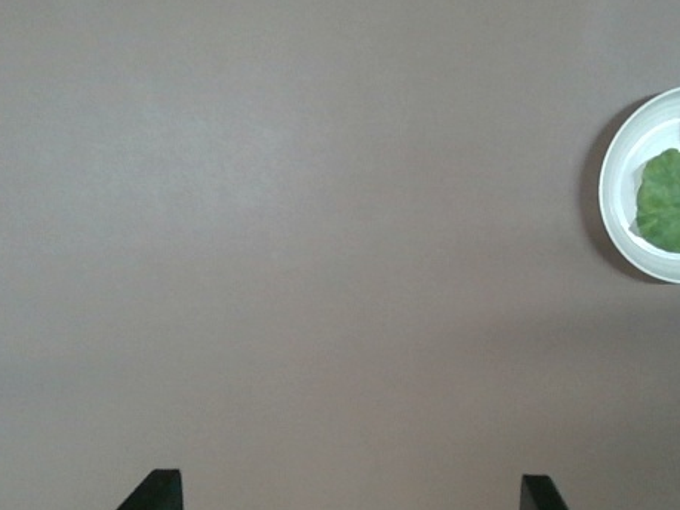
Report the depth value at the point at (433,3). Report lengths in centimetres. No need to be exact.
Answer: 58
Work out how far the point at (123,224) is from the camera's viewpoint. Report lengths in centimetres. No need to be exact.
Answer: 63
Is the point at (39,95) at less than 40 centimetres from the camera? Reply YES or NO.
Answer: NO
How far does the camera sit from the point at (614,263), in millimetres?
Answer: 588
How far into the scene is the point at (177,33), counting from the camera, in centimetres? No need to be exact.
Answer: 61
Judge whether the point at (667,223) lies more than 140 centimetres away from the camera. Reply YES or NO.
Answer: NO
